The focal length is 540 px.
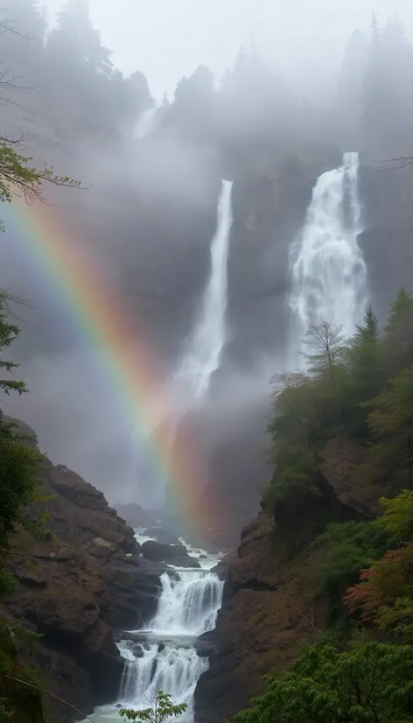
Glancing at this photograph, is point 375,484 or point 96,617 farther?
point 96,617

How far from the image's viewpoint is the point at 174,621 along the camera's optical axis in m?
42.4

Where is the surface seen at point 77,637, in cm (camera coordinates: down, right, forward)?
(1711, -800, 3353)

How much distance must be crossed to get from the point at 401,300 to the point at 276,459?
13056 millimetres

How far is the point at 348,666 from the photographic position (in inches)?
253

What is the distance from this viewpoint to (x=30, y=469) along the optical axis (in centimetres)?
1138

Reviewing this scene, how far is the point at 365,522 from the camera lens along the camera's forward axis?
23.9 m

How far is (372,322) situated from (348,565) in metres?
19.3

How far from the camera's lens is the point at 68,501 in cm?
5228

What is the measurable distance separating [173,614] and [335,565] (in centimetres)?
2645

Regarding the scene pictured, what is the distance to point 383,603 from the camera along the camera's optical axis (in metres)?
13.3

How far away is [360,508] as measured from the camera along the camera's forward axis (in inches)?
973

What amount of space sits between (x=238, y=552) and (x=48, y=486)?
21555 millimetres

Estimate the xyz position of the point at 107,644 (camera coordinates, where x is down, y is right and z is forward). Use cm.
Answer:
(1780, -625, 3403)

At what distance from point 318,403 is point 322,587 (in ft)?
42.3

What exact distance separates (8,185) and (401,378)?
19108mm

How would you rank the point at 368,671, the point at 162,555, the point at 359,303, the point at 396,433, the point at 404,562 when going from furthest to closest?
1. the point at 359,303
2. the point at 162,555
3. the point at 396,433
4. the point at 404,562
5. the point at 368,671

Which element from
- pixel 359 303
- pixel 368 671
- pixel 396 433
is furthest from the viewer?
pixel 359 303

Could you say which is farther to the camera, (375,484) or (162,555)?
(162,555)

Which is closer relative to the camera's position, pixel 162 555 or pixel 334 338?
pixel 334 338

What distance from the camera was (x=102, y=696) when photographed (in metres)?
32.6

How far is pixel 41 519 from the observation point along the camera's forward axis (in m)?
12.6

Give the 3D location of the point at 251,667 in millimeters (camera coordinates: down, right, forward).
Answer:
(14420, 2125, 25516)
